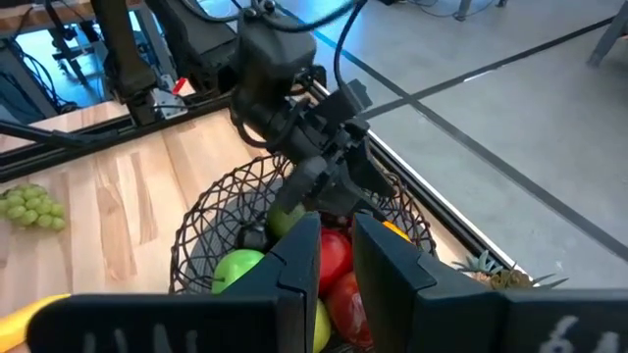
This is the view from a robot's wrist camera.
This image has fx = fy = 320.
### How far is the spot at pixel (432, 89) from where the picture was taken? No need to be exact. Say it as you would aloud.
Two hundred twenty-eight centimetres.

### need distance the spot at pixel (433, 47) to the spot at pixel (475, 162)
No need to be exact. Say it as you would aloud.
One hundred thirty-nine centimetres.

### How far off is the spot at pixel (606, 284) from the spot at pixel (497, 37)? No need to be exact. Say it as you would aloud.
Two hundred twenty-seven centimetres.

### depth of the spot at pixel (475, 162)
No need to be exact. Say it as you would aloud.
One hundred seventy-nine centimetres.

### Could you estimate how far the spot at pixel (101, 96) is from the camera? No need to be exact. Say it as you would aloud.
Two hundred eleven centimetres.

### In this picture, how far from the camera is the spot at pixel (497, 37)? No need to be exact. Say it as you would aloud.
Two hundred seventy-eight centimetres.

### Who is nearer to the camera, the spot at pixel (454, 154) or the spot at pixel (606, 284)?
The spot at pixel (606, 284).

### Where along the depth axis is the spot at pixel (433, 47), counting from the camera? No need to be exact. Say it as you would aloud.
Two hundred seventy-three centimetres.

